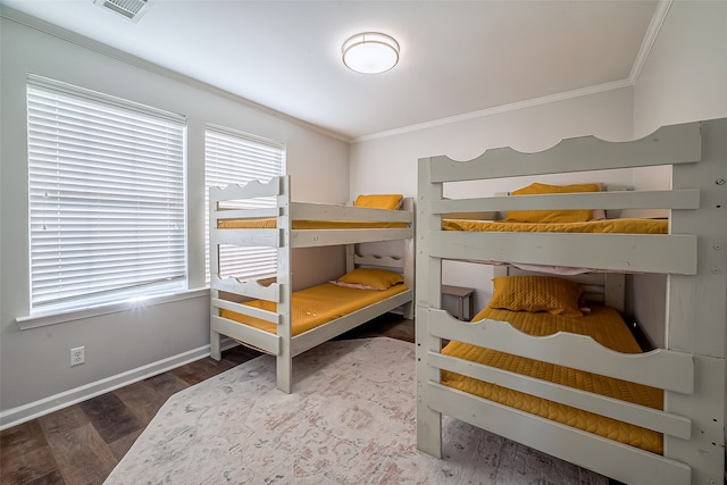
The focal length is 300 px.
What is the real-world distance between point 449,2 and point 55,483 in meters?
2.99

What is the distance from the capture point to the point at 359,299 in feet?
9.44

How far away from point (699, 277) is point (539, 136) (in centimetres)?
236

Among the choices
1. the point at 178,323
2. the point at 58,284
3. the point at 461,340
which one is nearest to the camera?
the point at 461,340

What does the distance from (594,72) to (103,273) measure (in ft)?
12.8

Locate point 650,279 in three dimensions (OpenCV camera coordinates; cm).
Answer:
(194, 25, 202)

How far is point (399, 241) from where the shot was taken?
3.79 meters

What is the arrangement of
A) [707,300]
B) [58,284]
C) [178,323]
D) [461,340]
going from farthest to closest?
[178,323] → [58,284] → [461,340] → [707,300]

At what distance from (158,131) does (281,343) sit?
188 cm

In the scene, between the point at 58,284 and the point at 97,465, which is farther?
the point at 58,284

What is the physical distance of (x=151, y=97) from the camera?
2240mm

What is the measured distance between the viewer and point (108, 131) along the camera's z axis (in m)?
2.05

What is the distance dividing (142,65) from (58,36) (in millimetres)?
432

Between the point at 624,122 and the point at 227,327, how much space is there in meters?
3.68

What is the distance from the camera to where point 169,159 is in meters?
2.38

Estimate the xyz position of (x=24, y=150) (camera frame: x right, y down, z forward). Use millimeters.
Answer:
(-1957, -531, 1723)

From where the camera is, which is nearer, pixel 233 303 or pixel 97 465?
pixel 97 465

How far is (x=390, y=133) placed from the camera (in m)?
3.74

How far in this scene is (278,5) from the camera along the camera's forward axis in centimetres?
162

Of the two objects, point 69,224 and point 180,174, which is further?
point 180,174

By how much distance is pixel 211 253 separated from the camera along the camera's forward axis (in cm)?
252

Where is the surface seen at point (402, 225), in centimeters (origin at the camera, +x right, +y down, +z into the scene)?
(45, -20, 346)

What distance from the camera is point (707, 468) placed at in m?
0.92
